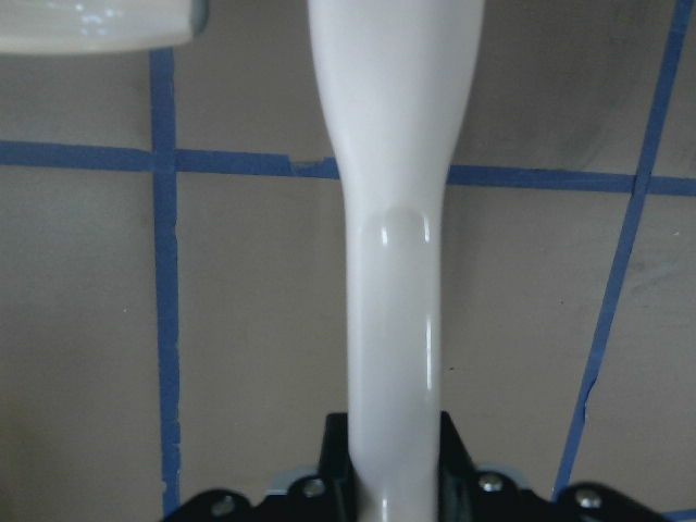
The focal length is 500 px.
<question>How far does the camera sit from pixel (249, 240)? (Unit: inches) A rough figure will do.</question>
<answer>10 in</answer>
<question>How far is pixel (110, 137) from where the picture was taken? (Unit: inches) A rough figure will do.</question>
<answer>8 in</answer>
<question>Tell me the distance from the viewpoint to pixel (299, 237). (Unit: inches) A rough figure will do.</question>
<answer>10 in</answer>
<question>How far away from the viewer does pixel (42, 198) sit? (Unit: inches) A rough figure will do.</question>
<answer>9 in</answer>
